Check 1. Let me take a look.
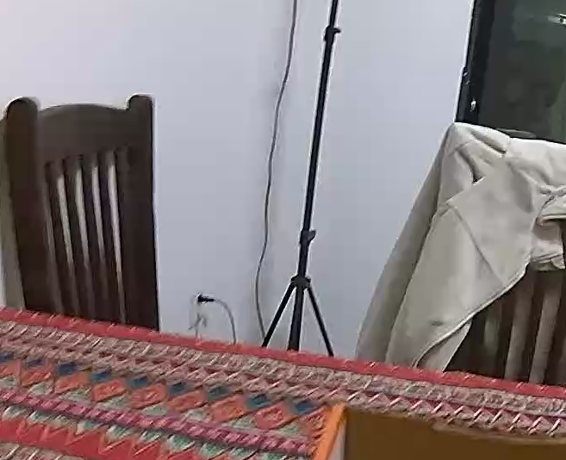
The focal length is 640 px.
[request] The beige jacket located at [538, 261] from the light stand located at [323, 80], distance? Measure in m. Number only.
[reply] 0.866
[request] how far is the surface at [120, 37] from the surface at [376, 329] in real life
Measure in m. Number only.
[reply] 0.694
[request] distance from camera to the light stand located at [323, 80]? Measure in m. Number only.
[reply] 1.716
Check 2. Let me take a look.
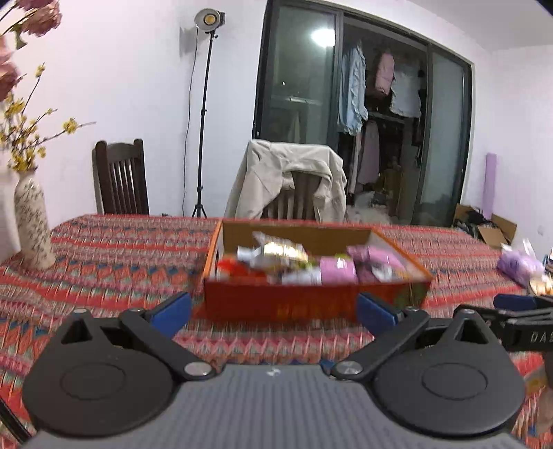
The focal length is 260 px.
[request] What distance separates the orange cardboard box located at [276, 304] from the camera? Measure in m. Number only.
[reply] 0.307
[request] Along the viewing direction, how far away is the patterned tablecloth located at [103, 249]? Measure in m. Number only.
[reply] 0.467
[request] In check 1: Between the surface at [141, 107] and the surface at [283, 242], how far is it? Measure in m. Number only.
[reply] 0.793
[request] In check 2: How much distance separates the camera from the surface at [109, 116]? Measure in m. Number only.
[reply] 0.749
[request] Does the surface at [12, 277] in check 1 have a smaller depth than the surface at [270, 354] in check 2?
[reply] No.
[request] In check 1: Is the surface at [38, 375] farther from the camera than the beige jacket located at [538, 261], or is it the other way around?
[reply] beige jacket located at [538, 261]
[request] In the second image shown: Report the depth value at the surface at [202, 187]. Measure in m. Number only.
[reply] 1.838
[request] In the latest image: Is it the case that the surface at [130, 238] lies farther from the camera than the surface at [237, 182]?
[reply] No.
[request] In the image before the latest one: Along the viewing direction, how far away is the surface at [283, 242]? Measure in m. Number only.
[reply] 1.803
